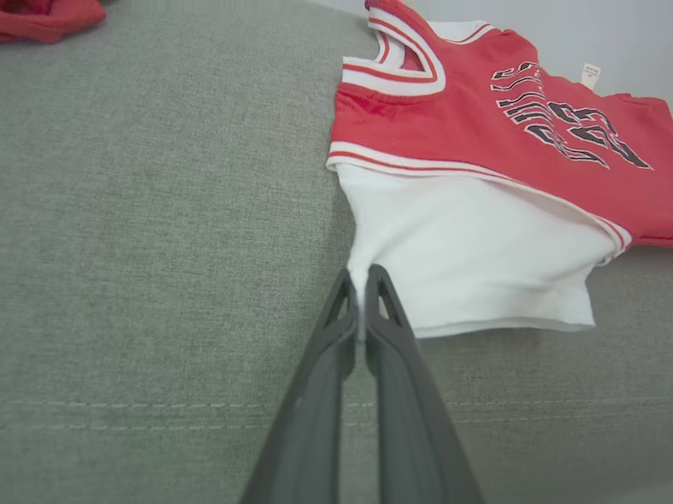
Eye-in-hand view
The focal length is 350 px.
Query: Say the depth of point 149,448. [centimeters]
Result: Approximately 10.6 cm.
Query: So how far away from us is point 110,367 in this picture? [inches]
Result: Approximately 4.4 in.
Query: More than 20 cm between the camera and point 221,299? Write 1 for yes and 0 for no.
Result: 0
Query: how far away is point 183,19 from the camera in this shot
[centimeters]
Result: Approximately 23.0 cm.
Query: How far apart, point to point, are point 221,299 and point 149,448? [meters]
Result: Approximately 0.051 m.
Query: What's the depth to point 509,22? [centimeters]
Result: Approximately 56.4 cm.
